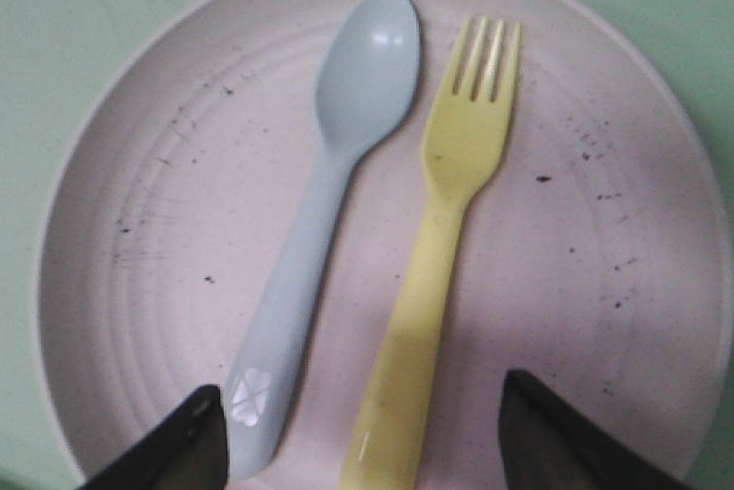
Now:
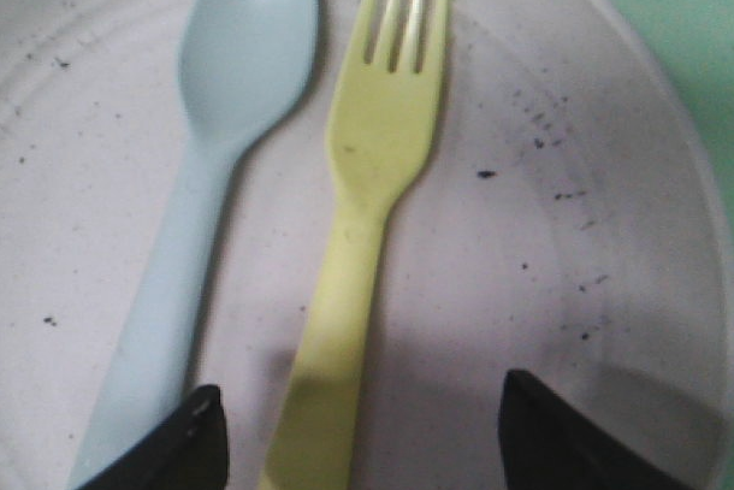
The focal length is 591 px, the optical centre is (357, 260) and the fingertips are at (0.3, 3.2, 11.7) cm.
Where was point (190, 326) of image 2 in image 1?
[314, 286]
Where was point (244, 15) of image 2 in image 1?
[365, 57]
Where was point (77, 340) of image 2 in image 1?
[229, 294]
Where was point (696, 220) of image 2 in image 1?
[703, 214]
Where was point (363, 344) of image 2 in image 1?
[443, 305]
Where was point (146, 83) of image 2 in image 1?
[287, 107]
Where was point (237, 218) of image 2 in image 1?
[352, 208]
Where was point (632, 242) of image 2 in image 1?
[655, 232]
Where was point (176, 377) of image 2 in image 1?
[303, 323]
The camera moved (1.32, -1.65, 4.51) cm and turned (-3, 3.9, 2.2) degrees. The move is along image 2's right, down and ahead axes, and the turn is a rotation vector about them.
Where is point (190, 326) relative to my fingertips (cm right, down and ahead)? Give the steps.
Match in image 1: (314, 286)
Lens distortion: small
With the camera's turn undone = (314, 286) rotated by (3, -3.9, -2.2) degrees = (274, 258)
Parallax in x = 274 - 190 = 84 px
Pixels from centre = 274 - 357 = -83 px
Depth = (focal length * move right - pixels from centre * move ahead) / parallax = (591 * 1.32 - (-83) * 4.51) / 84 = (780.12 - (-374.33)) / 84 = 1154.45 / 84 = 13.7 cm
Right of the camera = (x - centre x) * depth / focal length = (190 - 357) * 13.7 / 591 = -3.9 cm
Down from the camera = (y - centre y) * depth / focal length = (326 - 260) * 13.7 / 591 = 1.5 cm
Offset = (right, down, depth) - fingertips = (-3.9, 1.5, 13.7) - (0.3, 3.2, 11.7) = (-4.2, -1.7, 2.0) cm
Would closing now pinch that exact spot? no
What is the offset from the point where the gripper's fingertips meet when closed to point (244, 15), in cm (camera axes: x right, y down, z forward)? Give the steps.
Match in image 1: (365, 57)
Lens distortion: small
With the camera's turn undone = (365, 57) rotated by (3, -3.9, -2.2) degrees = (316, 22)
Parallax in x = 316 - 244 = 72 px
Pixels from centre = 316 - 357 = -41 px
Depth = (focal length * move right - pixels from centre * move ahead) / parallax = (591 * 1.32 - (-41) * 4.51) / 72 = (780.12 - (-184.91)) / 72 = 965.03 / 72 = 13.4 cm
Right of the camera = (x - centre x) * depth / focal length = (244 - 357) * 13.4 / 591 = -2.6 cm
Down from the camera = (y - centre y) * depth / focal length = (15 - 260) * 13.4 / 591 = -5.6 cm
Offset = (right, down, depth) - fingertips = (-2.6, -5.6, 13.4) - (0.3, 3.2, 11.7) = (-2.9, -8.8, 1.7) cm
Would closing now pinch that exact spot? no
